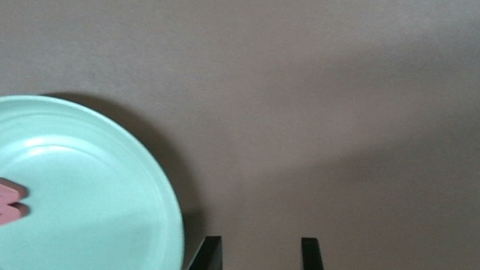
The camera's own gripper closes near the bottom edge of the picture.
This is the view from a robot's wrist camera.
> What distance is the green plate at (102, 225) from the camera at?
10.9 inches
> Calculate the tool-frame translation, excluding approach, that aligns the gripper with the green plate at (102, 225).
left: 5.0 inches; down: 0.8 inches
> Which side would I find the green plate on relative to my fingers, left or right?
left
